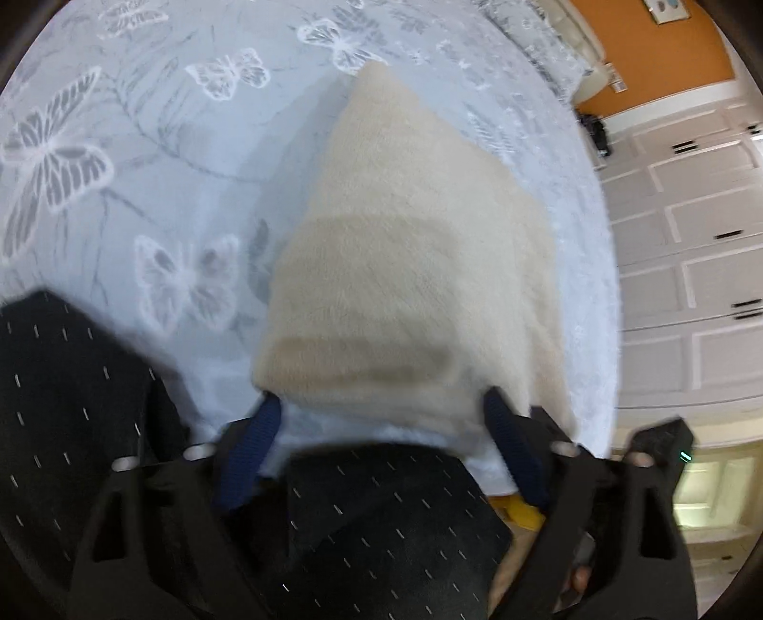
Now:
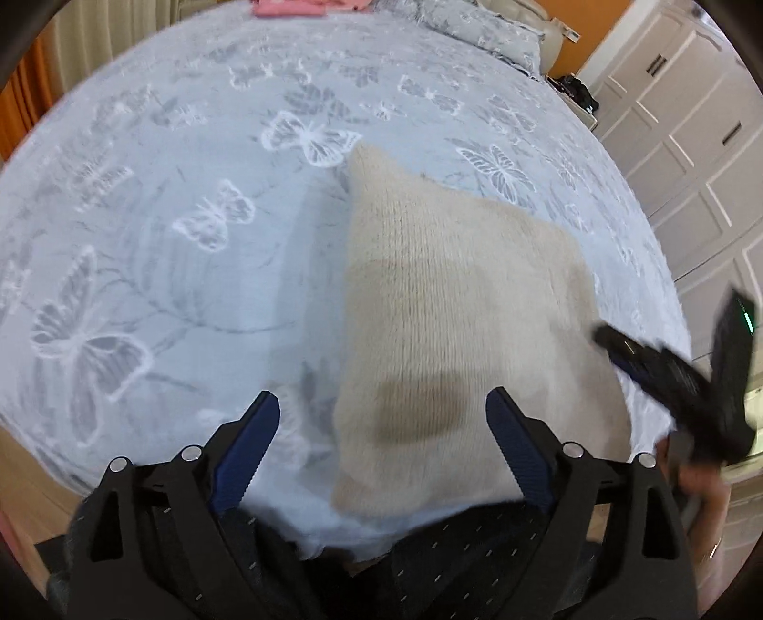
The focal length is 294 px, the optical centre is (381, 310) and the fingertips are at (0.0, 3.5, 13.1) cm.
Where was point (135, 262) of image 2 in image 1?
[135, 88]
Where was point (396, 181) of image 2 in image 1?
[402, 109]
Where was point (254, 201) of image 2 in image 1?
[271, 73]
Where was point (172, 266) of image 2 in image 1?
[170, 100]
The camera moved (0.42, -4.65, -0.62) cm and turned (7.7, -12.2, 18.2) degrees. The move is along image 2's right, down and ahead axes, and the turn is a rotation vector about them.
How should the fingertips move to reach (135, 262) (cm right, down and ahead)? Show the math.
Match in image 1: (135, 88)
Lens distortion: too large to triangulate
Depth by eye ≈ 16.6 cm
Right of the camera ≈ -19.1 cm
Down from the camera ≈ -3.7 cm
From the fingertips = (right, down, depth) − fingertips = (-19.1, -3.7, 16.6) − (0.0, 3.5, 13.1) = (-19.1, -7.2, 3.5) cm
Between the fingers? no
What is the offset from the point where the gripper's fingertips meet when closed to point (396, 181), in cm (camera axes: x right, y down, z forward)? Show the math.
Match in image 1: (402, 109)
Lens distortion: too large to triangulate
Depth by eye ≈ 19.8 cm
Right of the camera ≈ 1.1 cm
Down from the camera ≈ -9.3 cm
From the fingertips = (right, down, depth) − fingertips = (1.1, -9.3, 19.8) − (0.0, 3.5, 13.1) = (1.1, -12.8, 6.7) cm
Between the fingers? no
